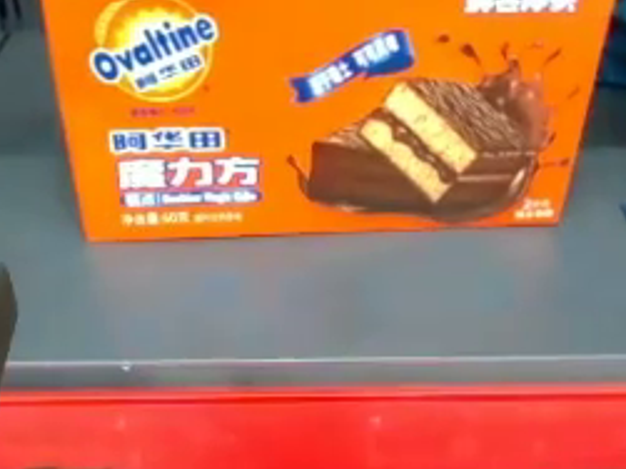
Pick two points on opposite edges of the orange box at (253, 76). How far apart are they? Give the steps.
True size: about 17.8 cm
Edges: (55, 81), (594, 69)
Size in the image = sqrt((594 - 55)^2 + (81 - 69)^2) = 539 px
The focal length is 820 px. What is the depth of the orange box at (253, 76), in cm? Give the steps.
Depth = focal length * true size / size in the image = 820 * 17.8 / 539 = 27.1 cm
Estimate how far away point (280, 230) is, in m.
0.31
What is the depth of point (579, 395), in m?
0.25
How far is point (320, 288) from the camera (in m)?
0.28
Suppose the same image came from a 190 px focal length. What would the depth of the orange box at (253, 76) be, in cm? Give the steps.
Depth = focal length * true size / size in the image = 190 * 17.8 / 539 = 6.3 cm
